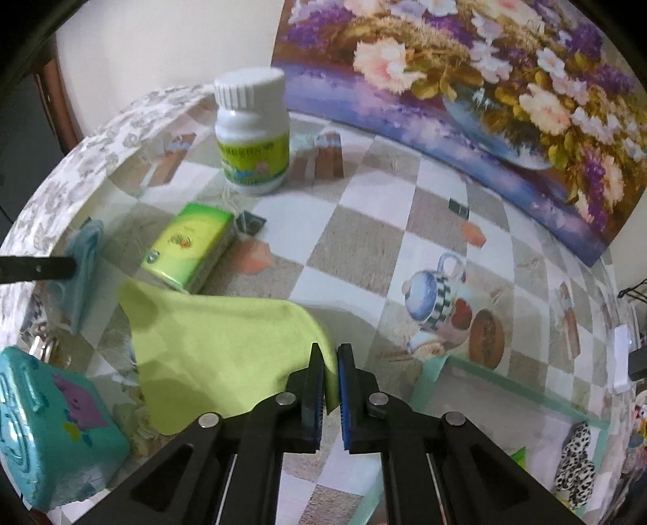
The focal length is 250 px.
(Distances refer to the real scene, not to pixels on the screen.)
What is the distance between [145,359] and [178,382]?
3.1 cm

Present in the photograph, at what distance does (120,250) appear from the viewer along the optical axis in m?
0.161

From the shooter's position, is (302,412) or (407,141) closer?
(302,412)

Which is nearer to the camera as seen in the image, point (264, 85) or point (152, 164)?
point (264, 85)

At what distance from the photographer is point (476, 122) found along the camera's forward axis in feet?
0.694

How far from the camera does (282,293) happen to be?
16.6cm

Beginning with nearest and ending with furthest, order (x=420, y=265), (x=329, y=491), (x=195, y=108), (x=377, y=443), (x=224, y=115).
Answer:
(x=377, y=443) → (x=329, y=491) → (x=224, y=115) → (x=420, y=265) → (x=195, y=108)

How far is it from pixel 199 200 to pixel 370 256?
0.518 ft

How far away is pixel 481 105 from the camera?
7.58 inches

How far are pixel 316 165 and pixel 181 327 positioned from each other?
0.191m

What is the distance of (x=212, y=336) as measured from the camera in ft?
0.446

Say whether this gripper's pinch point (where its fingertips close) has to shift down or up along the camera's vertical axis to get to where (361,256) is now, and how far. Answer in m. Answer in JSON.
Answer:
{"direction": "up", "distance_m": 0.058}

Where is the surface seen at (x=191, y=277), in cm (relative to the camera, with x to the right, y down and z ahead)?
(-8.7, -0.5, 14.1)

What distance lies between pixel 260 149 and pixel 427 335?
181mm

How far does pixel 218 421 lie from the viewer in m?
0.064

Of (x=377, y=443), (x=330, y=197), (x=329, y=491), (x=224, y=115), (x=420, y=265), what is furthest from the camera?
(x=330, y=197)

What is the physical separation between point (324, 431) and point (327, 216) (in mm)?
161

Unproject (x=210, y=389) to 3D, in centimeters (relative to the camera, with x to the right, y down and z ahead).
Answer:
(-6.9, 6.1, 12.5)

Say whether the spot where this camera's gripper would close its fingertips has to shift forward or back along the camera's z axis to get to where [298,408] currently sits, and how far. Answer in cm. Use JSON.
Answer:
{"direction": "back", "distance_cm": 5.2}

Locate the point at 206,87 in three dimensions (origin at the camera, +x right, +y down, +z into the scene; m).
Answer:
(-0.234, -0.379, 0.322)

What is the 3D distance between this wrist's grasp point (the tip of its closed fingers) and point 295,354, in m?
0.018

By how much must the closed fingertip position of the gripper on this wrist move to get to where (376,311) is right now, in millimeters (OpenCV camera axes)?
(32, -18, 39)

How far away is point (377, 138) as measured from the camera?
10.56 inches

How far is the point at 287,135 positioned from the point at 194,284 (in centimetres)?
13.0

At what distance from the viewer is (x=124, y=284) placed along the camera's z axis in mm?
147

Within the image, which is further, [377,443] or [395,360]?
[395,360]

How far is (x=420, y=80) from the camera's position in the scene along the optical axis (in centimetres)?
20.2
